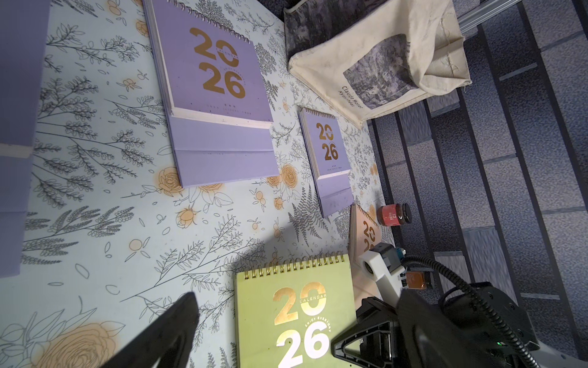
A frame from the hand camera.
Does the surface at (131, 96) sit beyond the 100 mm mark from the camera? Yes or no?
Yes.
Can you tell me whether the surface at (83, 336) or the surface at (465, 101) is closer to the camera? Tell me briefly.
That would be the surface at (83, 336).
depth of the surface at (404, 238)
Tell me briefly.
Estimated at 758 mm.
camera to the surface at (429, 239) distance pls
Tell me briefly.
Looks like 709 mm.
camera to the surface at (399, 310) longer than camera to the surface at (114, 134)? Yes or no?
No.
